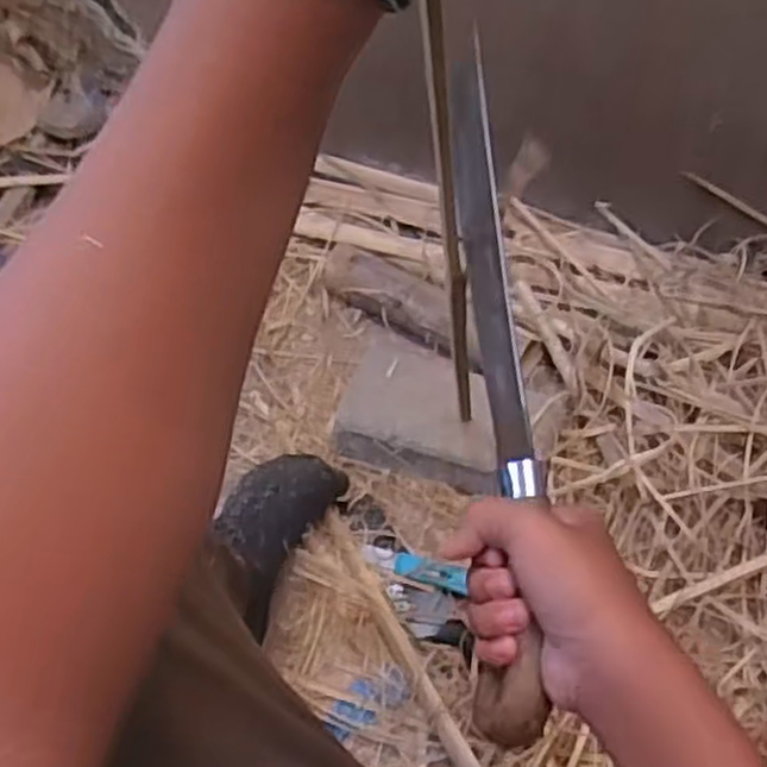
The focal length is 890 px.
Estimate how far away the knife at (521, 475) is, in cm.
47.3
